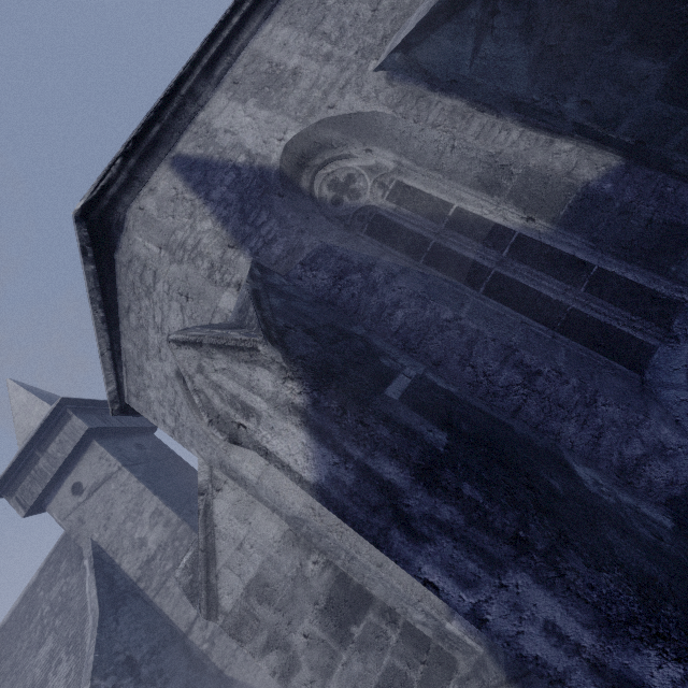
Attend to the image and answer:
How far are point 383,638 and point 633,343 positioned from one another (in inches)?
143

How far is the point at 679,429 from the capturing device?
2244 millimetres

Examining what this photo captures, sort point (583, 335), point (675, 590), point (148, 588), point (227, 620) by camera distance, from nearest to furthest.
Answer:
point (675, 590), point (583, 335), point (227, 620), point (148, 588)

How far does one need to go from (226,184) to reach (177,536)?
12.5 metres

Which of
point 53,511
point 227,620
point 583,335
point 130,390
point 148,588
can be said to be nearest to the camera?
point 583,335

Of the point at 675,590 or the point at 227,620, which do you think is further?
the point at 227,620

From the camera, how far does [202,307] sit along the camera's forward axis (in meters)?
3.22

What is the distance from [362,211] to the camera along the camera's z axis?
3.29 m

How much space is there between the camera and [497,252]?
2.94 m

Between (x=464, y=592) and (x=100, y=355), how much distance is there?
458cm

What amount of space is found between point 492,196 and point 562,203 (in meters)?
0.54

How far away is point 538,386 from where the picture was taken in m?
2.42

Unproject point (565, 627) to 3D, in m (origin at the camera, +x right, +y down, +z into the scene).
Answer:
(0.82, 1.05, 1.27)

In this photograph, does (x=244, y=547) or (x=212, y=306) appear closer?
(x=212, y=306)

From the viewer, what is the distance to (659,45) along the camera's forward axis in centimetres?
204

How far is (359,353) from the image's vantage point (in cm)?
218

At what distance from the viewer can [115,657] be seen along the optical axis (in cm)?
927

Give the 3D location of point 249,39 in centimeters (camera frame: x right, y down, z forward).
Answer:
(-99, -321, 362)

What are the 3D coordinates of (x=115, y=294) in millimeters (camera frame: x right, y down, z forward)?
(-2552, -559, 3844)

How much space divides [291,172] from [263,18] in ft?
6.08

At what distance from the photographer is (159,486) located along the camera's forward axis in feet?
42.0

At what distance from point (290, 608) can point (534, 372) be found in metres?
3.41

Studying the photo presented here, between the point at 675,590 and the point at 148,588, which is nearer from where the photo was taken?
the point at 675,590
